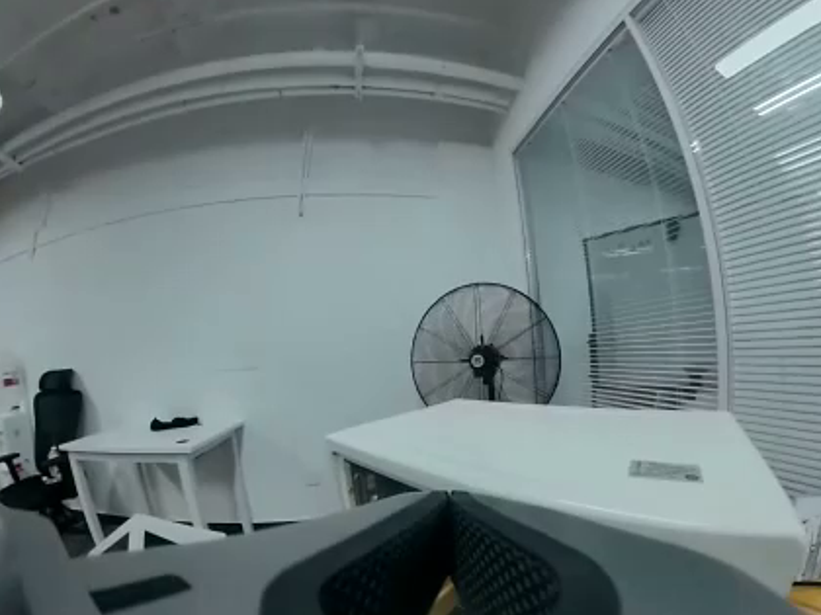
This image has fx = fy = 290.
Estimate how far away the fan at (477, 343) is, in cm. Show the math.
Actual span ~ 74.1 cm
Edge pixels: (413, 345), (557, 342)
Span in pixels = sqrt((557 - 413)**2 + (345 - 342)**2) = 144 px
Distance from the camera = focal length * actual span / span in pixels = 290 * 74.1 / 144 = 149.2 cm
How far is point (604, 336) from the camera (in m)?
1.182
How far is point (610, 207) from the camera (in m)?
1.058
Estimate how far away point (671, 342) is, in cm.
86.8
